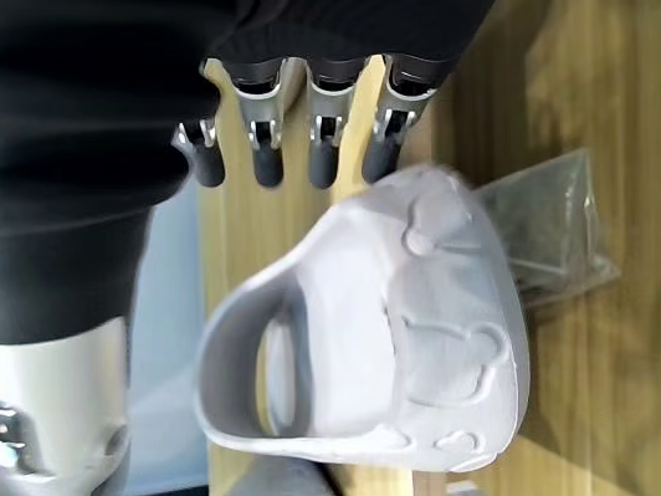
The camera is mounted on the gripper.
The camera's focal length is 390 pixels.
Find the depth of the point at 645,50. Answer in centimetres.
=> 27.6 centimetres
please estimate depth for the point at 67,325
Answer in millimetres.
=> 64 millimetres
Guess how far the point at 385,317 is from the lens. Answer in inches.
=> 5.1 inches
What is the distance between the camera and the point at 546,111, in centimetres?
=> 34.5 centimetres
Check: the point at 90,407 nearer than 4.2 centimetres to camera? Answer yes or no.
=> no
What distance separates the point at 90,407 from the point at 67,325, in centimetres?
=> 2.1 centimetres
